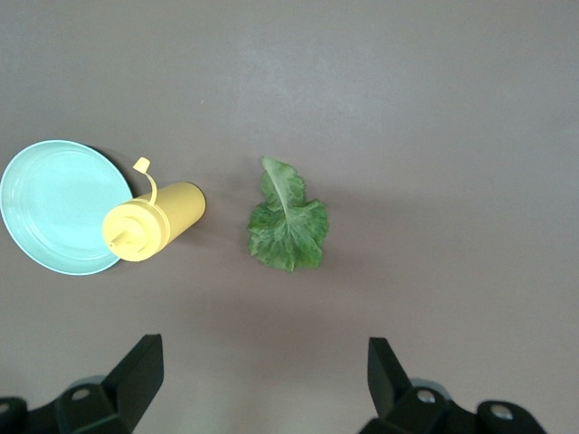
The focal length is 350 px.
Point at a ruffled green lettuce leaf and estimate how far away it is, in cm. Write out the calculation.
Location: (289, 221)
Endpoints: (279, 269), (299, 175)
Size in the image = √((299 - 279)² + (269 - 175)²) = 96 px
Real size ≈ 14.3 cm
Distance = focal length × real size / size in the image = 350 × 14.3 / 96 = 52.1 cm
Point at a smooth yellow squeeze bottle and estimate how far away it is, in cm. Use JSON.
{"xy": [154, 221], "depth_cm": 35.5}
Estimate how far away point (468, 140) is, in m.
0.48
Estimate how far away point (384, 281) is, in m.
0.53
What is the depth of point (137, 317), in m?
0.56
